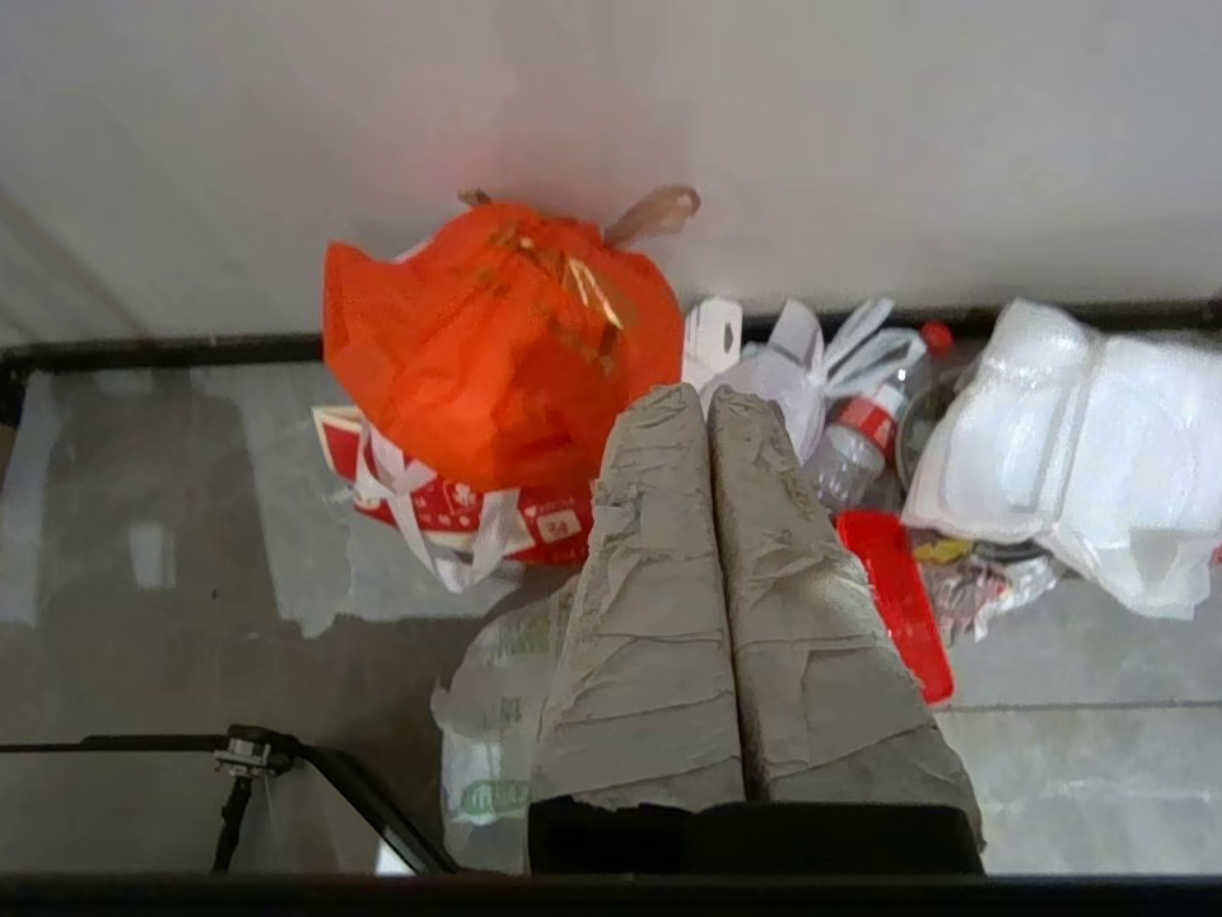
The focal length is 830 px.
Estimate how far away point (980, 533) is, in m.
0.630
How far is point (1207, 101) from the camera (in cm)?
52.9
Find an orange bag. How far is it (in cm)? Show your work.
Position in the image: (502, 335)
Endpoints: (325, 347), (681, 335)
Span in pixels = √((681 - 325)² + (347 - 335)²) = 356 px
Actual span ≈ 23.7 cm
Depth = focal length · actual span / span in pixels = 830 · 23.7 / 356 = 55.3 cm
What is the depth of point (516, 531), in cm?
65.5
